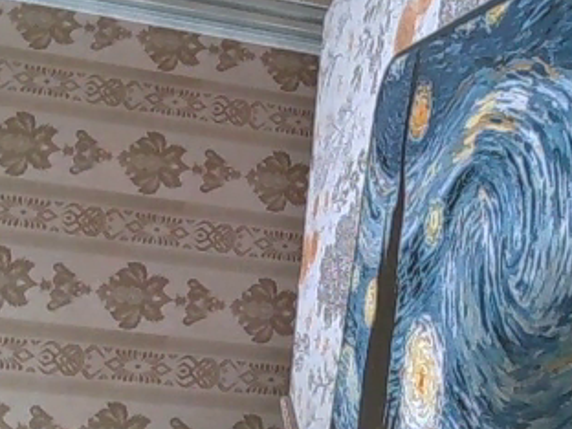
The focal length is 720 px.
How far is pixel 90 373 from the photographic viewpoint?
2.353 ft

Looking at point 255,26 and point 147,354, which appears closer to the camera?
point 147,354

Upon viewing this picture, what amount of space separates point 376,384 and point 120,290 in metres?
0.619

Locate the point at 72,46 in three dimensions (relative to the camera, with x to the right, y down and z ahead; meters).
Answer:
(-0.229, -0.180, 0.784)

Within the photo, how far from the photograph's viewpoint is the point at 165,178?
771 mm

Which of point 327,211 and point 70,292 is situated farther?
point 70,292

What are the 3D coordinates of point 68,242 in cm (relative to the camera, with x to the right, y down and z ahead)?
(-22.2, 2.9, 74.1)

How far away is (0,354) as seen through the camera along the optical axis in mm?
708

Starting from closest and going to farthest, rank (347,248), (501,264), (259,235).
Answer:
(501,264) < (347,248) < (259,235)

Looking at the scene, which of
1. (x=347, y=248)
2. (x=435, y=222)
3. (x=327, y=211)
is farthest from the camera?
(x=327, y=211)

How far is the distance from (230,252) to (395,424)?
2.076 ft

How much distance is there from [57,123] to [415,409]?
2.291 ft

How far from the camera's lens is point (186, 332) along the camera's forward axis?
0.740 meters

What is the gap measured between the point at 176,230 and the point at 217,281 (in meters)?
0.069

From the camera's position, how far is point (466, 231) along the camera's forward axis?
12.3 centimetres

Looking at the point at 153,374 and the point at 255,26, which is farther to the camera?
the point at 255,26

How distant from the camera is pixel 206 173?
0.779 meters

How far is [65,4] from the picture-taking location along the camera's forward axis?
786 millimetres

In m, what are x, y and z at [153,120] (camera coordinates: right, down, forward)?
(-0.143, -0.101, 0.782)

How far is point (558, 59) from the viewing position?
105mm

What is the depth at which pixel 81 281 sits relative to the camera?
0.735 metres

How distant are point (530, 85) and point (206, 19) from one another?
2.368 ft
